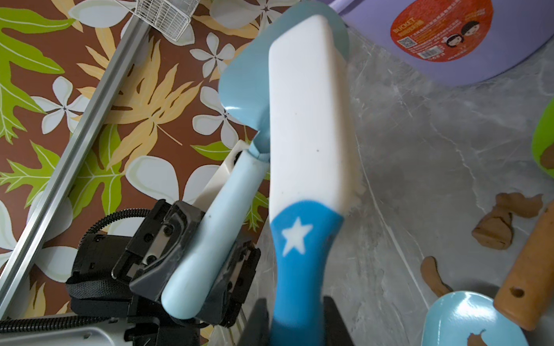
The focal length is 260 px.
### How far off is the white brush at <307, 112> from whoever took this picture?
Estimated at 107mm.

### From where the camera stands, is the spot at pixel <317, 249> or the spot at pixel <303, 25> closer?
The spot at pixel <317, 249>, I think.

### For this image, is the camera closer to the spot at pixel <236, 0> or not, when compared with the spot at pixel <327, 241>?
No

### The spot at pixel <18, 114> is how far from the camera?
I'd say 499mm.

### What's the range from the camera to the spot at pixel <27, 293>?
Close to 530mm.

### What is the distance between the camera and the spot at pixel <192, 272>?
Somewhere near 157mm.

